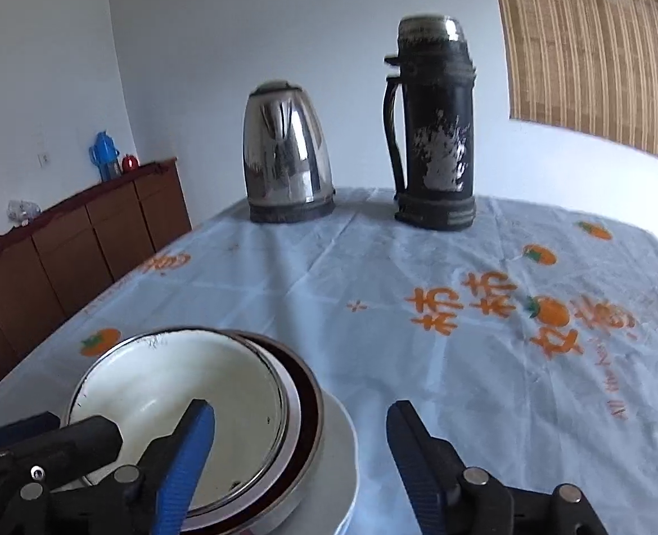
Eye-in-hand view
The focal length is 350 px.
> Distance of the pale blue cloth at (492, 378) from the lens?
24.4 centimeters
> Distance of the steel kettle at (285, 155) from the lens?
55.4 centimeters
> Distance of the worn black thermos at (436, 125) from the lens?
44.2 centimeters
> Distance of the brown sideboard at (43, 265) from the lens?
138.6 centimeters
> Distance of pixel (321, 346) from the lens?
29.6 centimeters
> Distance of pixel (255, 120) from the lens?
53.3 centimeters
